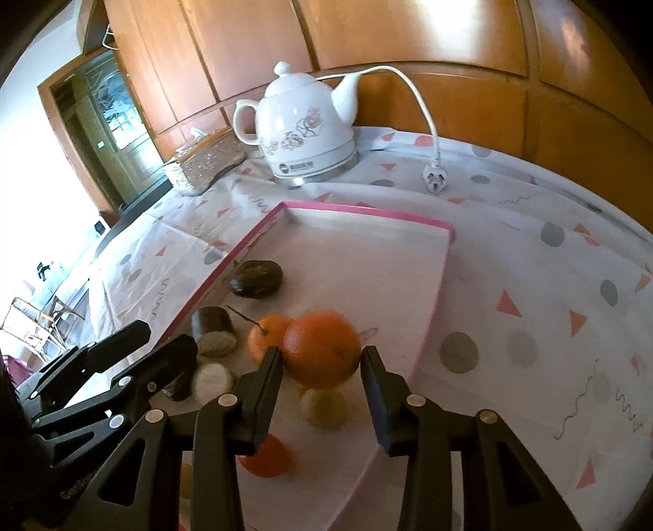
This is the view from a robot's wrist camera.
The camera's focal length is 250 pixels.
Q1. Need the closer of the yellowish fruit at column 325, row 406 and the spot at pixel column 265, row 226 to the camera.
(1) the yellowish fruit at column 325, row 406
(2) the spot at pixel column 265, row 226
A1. 1

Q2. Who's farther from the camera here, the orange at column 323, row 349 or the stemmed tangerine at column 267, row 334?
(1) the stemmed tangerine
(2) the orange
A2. 1

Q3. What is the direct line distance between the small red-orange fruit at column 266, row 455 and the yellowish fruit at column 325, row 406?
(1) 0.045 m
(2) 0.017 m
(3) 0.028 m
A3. 1

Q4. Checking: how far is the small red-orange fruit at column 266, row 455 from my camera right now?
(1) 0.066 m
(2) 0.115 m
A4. 2

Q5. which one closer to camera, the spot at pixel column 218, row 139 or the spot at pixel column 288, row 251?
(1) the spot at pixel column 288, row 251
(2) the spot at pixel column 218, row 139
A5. 1

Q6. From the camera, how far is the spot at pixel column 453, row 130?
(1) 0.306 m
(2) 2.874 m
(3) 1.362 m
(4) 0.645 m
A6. 1

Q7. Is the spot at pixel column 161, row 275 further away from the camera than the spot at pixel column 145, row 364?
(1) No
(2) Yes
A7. 2

